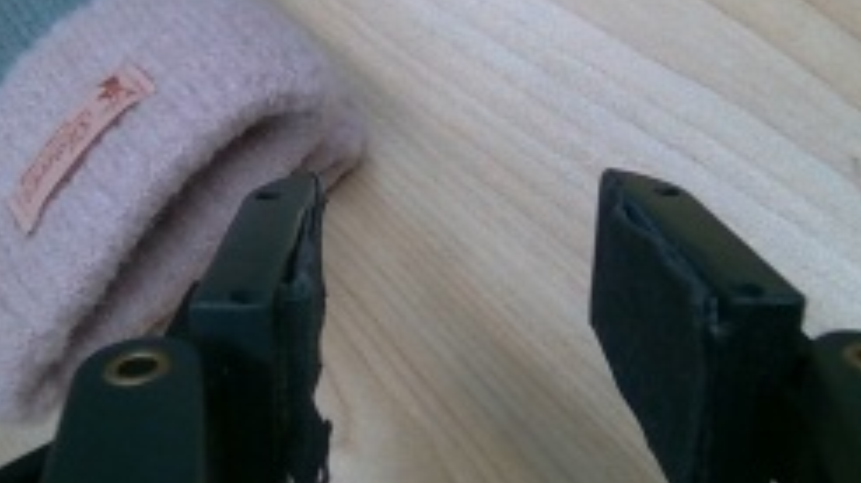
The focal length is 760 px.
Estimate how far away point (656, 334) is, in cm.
8.1
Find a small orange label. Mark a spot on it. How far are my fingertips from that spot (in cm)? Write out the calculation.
Where the fingertips would meet: at (454, 222), depth ≈ 11.2 cm
Small orange label: at (124, 85), depth ≈ 12.9 cm
Forward = object depth - fingertip depth = 12.9 - 11.2 = 1.7 cm
Right of the fingertips ≈ -5.5 cm
Down from the fingertips ≈ -2.2 cm
Distance = √(forward² + right² + down²) = √(1.7² + (-5.5)² + (-2.2)²) = 6.2 cm
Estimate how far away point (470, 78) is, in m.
0.162
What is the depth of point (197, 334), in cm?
7.0
